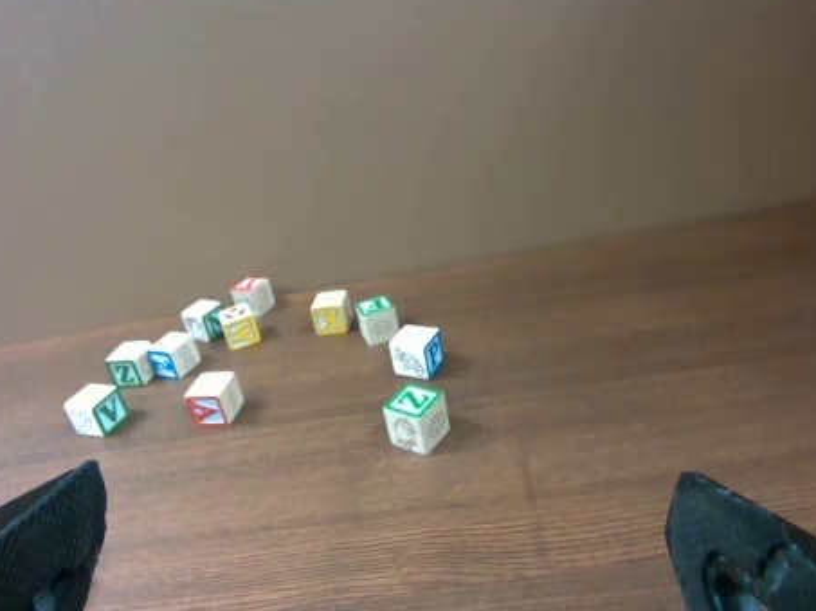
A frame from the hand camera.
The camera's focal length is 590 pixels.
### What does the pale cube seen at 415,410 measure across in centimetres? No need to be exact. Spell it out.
four centimetres

